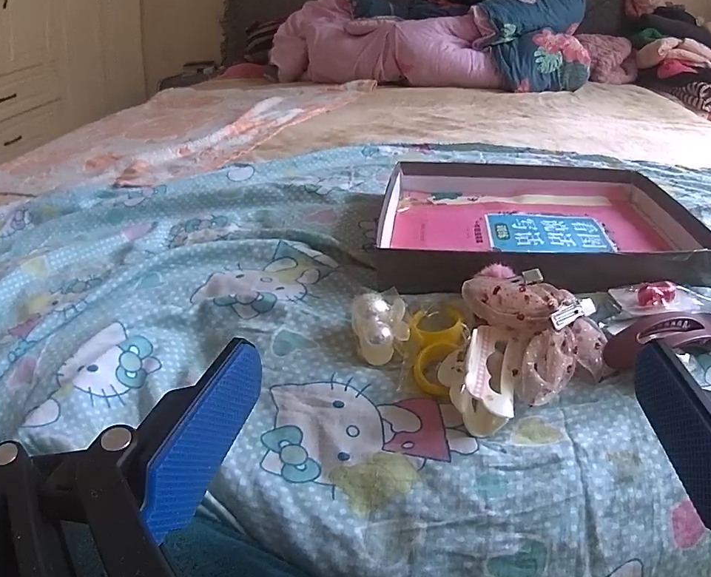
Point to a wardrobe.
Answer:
(1,9)

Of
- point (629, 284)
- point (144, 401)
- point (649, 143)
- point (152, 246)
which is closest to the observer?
point (144, 401)

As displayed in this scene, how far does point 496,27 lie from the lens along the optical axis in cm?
121.8

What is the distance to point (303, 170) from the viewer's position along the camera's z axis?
0.606 metres

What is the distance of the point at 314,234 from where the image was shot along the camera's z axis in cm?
41.5

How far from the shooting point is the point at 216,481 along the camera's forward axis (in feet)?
0.759

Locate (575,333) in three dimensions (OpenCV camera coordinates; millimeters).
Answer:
(133, 31, 256)

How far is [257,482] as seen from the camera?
23.0cm

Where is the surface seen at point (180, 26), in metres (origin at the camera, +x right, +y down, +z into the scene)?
(-1.177, -1.547, 2.358)

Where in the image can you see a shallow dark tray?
(682, 262)

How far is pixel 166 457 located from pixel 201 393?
1.8 cm

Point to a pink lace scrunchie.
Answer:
(530, 334)

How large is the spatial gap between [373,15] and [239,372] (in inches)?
80.83

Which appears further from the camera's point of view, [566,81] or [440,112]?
[566,81]

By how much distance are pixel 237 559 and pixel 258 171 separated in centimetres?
50.9

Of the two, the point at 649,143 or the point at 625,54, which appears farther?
the point at 625,54

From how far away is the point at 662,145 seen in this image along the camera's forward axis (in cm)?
72.3

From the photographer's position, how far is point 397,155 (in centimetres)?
65.5

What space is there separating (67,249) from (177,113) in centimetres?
87.3

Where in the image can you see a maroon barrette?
(664, 331)

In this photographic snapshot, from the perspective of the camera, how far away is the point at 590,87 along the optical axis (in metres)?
1.340
